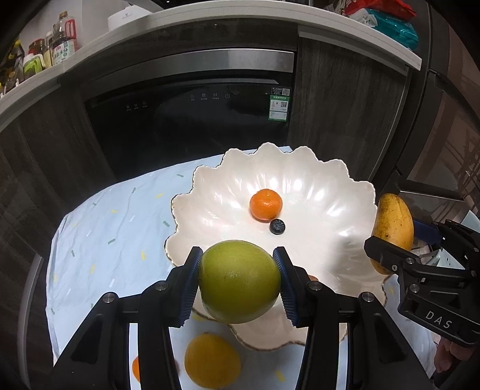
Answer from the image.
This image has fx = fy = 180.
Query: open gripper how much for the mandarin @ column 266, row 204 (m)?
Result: I'd put it at 0.047 meters.
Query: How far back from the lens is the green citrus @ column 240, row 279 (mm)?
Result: I'd estimate 77 millimeters.
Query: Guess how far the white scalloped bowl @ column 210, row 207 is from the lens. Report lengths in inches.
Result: Close to 10.0 inches.
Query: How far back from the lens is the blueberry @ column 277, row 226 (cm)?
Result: It's 24.4 centimeters away.
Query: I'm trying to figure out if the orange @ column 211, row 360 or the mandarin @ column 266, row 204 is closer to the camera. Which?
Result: The orange is closer.
